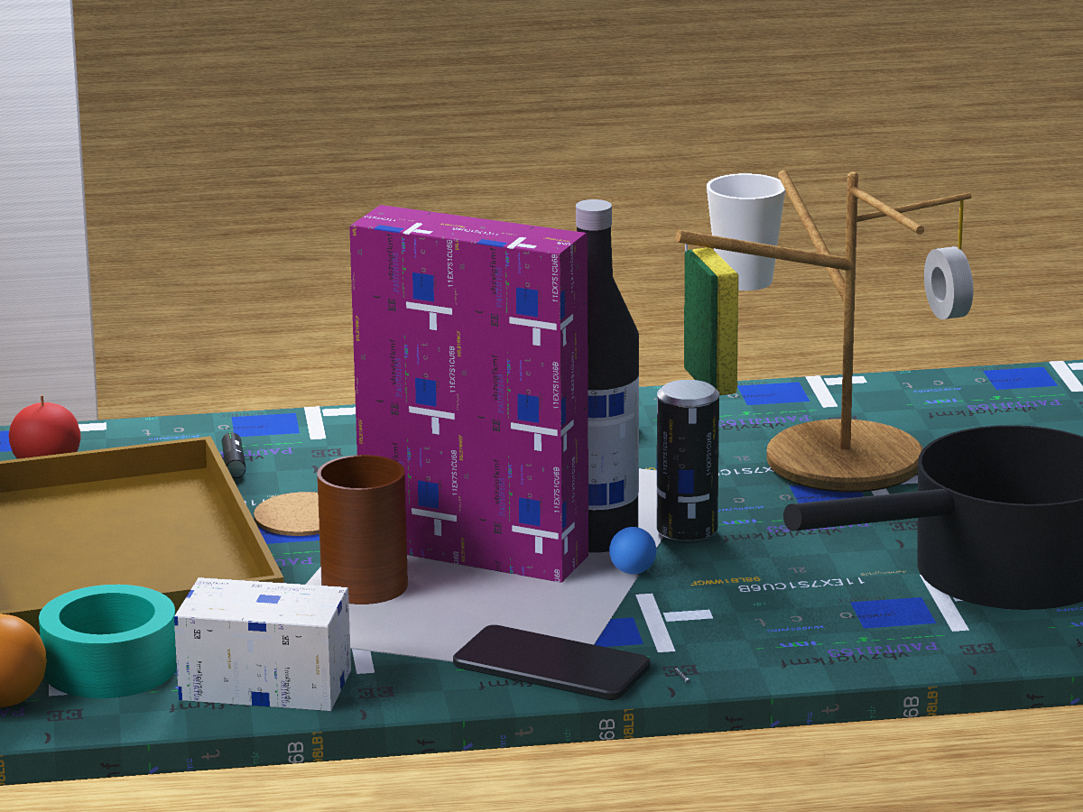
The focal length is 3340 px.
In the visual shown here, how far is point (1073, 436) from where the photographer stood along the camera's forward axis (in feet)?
9.343

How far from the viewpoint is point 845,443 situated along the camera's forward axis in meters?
3.027

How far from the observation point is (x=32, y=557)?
2855 mm

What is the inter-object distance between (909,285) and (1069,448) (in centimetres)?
254.2

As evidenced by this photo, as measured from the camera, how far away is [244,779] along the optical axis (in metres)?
3.877

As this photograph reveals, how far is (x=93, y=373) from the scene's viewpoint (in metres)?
4.574

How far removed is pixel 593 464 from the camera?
9.280ft

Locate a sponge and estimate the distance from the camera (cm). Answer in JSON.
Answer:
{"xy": [710, 319], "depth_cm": 286.6}

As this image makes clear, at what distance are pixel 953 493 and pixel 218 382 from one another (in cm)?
243.1

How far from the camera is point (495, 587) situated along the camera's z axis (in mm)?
2797

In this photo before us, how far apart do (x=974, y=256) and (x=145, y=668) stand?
3.094m

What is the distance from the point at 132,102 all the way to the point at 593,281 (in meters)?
3.683

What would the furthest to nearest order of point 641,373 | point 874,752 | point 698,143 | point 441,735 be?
point 698,143
point 641,373
point 874,752
point 441,735

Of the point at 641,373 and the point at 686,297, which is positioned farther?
the point at 641,373

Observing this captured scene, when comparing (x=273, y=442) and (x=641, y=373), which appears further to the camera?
(x=641, y=373)

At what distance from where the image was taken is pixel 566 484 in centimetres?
278.0

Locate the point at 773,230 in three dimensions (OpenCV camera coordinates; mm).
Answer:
(216, -163, 3102)

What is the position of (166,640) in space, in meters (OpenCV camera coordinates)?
(-0.296, 0.185, 2.635)
